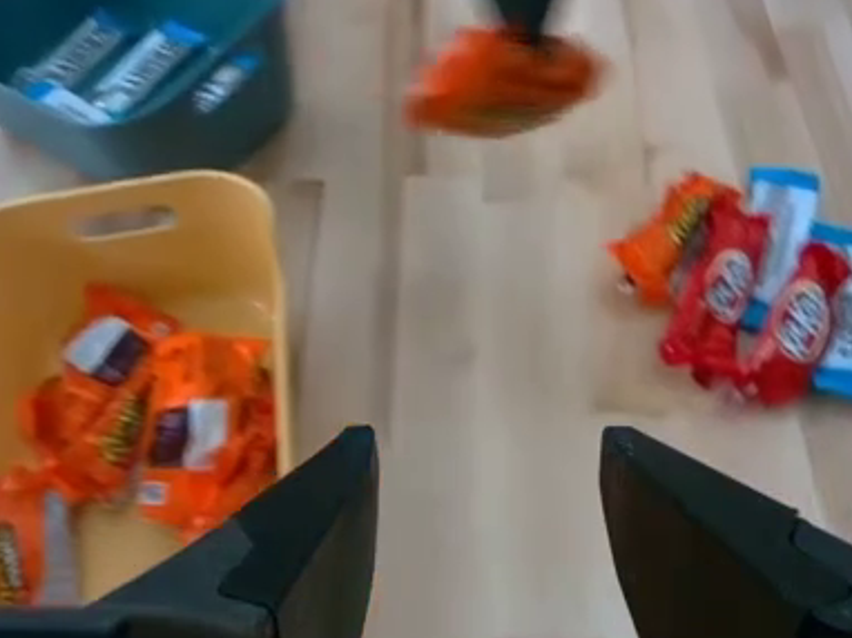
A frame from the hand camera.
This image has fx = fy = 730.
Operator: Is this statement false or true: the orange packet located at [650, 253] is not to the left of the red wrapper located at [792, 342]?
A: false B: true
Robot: A: false
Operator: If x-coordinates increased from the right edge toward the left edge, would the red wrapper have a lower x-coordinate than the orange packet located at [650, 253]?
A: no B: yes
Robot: B: yes
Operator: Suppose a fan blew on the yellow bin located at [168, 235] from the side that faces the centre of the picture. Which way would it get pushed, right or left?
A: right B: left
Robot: B: left
